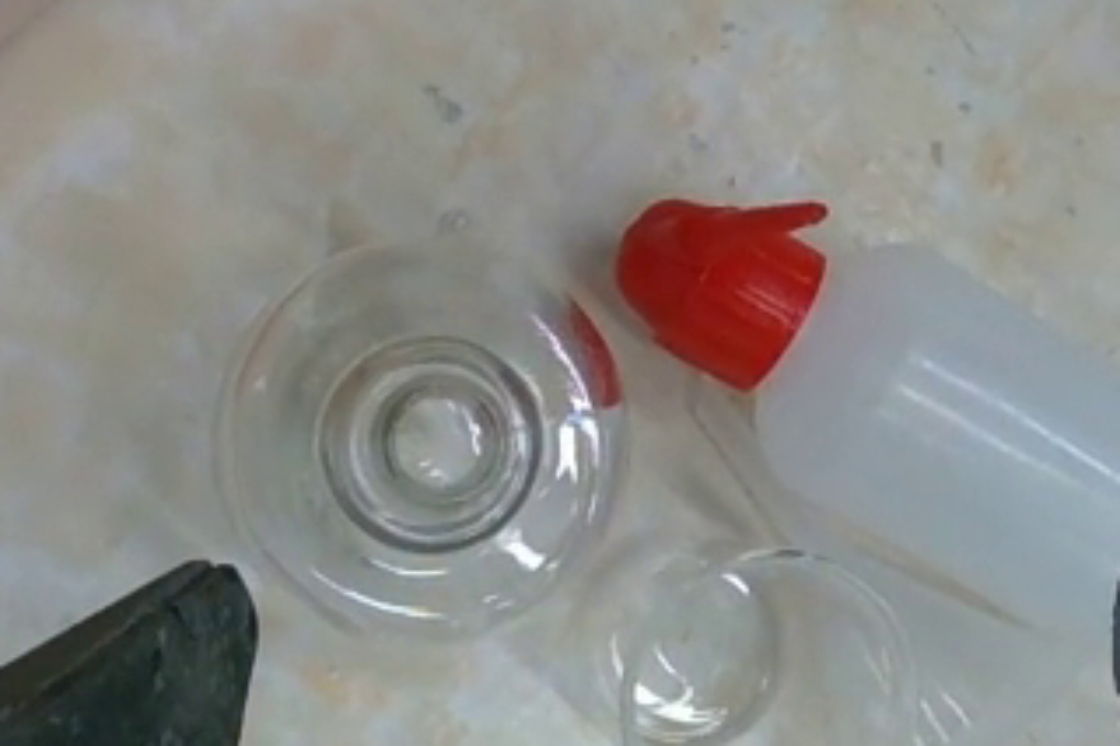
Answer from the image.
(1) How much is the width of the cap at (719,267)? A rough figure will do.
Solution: 0.04 meters
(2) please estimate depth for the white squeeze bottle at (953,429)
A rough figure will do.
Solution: 0.31 meters
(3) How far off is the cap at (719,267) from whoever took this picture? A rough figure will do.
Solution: 0.30 meters
